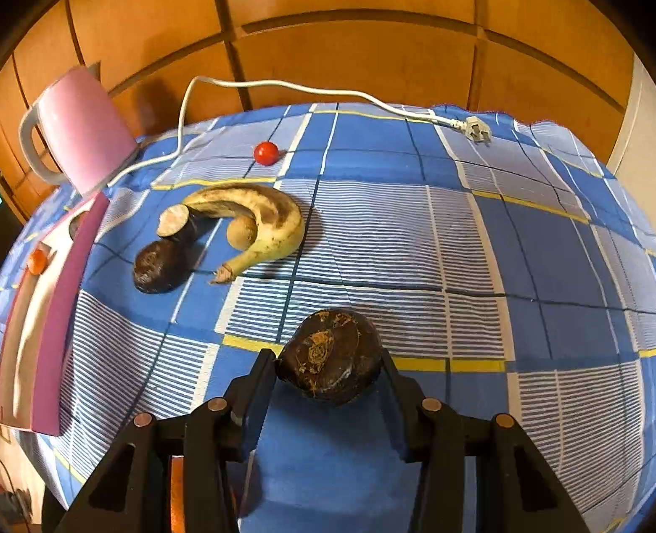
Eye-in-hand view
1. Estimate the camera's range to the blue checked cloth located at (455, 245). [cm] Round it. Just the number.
17
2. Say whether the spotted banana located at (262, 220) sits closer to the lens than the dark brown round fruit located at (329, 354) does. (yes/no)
no
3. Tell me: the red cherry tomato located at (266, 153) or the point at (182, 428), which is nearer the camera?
point at (182, 428)
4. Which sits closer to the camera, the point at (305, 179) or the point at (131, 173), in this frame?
point at (305, 179)
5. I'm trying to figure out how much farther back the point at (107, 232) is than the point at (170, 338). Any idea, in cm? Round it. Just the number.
5
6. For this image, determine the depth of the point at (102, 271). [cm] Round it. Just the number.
15
